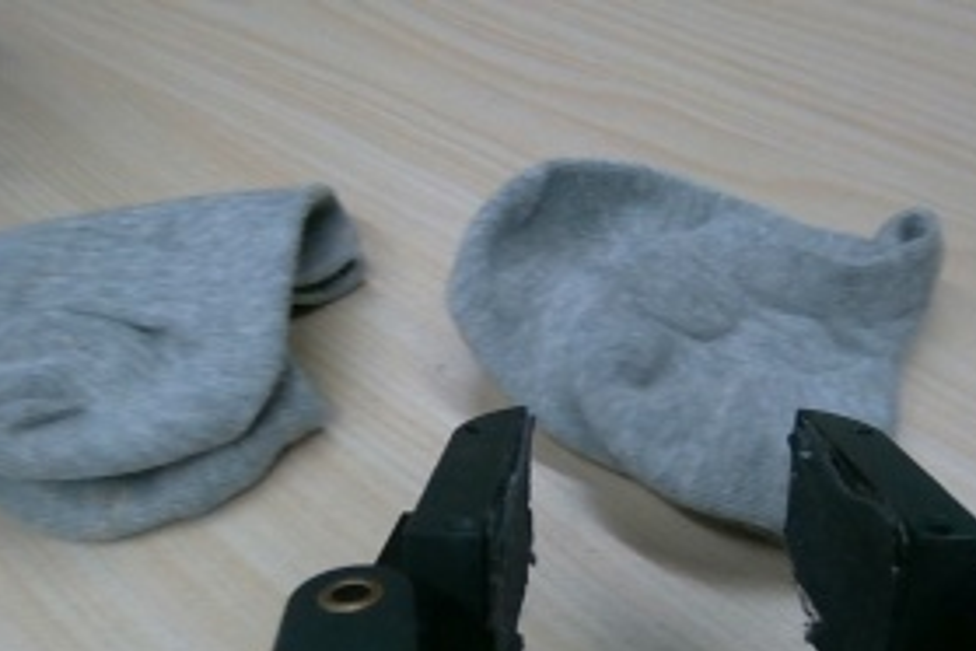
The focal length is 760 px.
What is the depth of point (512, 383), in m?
0.151
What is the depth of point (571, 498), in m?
0.150
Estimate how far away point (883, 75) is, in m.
0.223
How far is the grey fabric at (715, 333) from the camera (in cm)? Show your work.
True size ≈ 9.3 cm
Edge pixels: (460, 259), (896, 386)
Apparent size = √((896 - 460)² + (386 - 259)²) = 454 px
Depth = focal length · true size / apparent size = 760 · 9.3 / 454 = 15.6 cm
